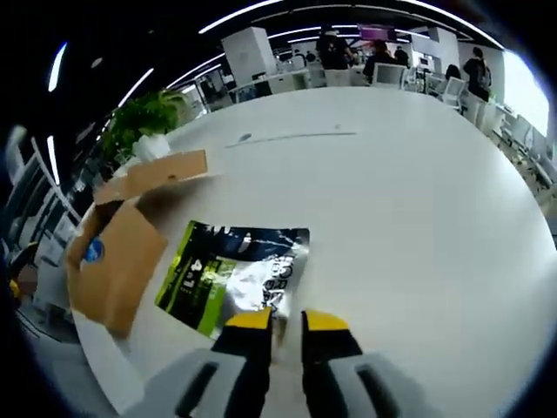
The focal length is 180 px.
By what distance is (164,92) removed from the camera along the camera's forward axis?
1.374 ft

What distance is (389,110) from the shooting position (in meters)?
0.362

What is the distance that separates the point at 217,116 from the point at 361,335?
98.7cm

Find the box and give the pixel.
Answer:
(111,252)

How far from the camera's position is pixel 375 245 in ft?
0.497

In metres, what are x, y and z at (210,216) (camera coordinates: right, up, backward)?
(-0.103, 0.011, -0.234)

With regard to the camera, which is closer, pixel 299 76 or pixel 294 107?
pixel 294 107

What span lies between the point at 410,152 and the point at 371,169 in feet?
0.305

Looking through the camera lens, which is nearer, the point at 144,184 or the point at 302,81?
the point at 144,184

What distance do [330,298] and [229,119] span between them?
0.702 m

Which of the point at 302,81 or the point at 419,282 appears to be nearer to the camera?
the point at 419,282

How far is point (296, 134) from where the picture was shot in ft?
1.108

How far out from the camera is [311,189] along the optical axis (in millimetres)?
219

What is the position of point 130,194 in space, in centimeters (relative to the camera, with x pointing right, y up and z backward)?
(-18.5, 3.5, -15.8)

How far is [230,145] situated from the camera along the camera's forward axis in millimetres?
389

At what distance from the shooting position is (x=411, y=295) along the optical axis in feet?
0.373

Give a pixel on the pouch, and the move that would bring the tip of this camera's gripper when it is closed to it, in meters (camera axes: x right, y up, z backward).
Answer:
(233, 278), offset (-0.060, 0.005, -0.033)

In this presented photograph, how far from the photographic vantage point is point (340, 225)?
175mm

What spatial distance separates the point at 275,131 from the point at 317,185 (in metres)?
0.231
